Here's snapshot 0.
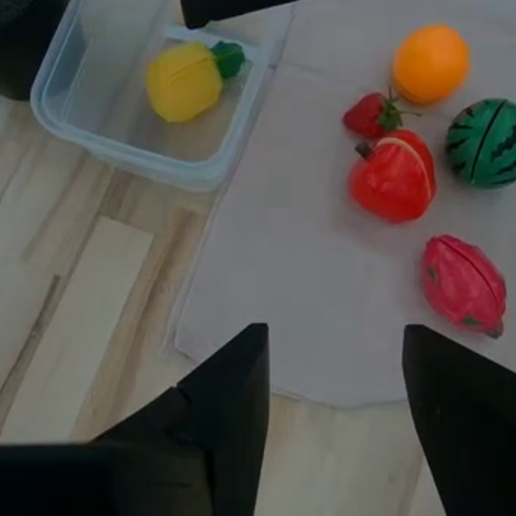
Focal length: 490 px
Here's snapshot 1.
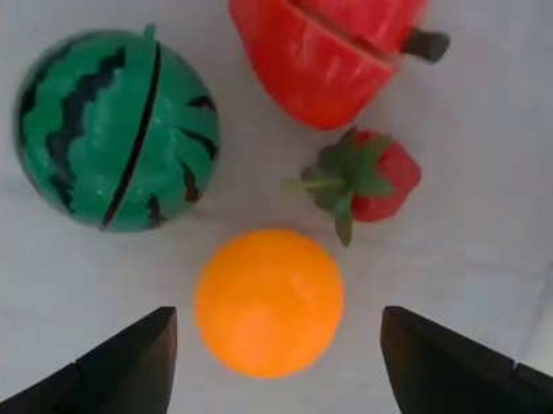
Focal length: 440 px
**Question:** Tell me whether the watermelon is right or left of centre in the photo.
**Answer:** left

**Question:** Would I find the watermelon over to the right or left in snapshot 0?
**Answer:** right

